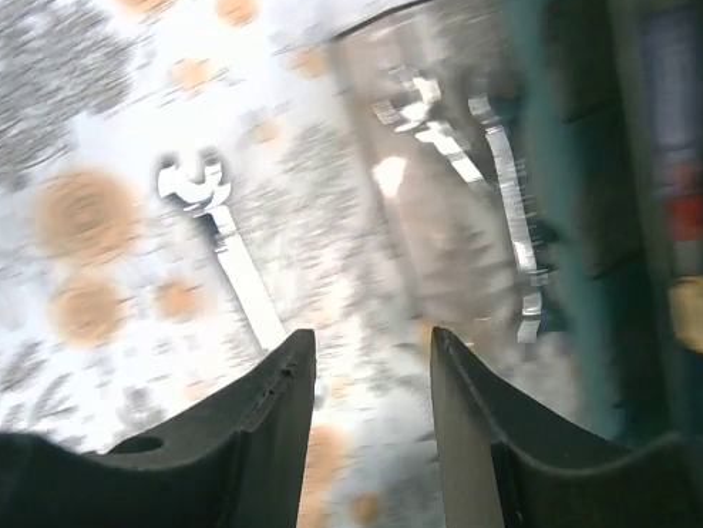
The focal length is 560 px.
Q: So how far away from us is the surface at (608, 127) in this picture?
A: 35.0 centimetres
Q: What distance is the surface at (10, 350) from the camera at?
A: 24.5 centimetres
Q: Work out how far the surface at (319, 359) is from the camera's viewpoint.
A: 30.5 centimetres
Q: Is the surface at (49, 69) less than 10 centimetres out from the lens? Reply YES or NO.
A: NO
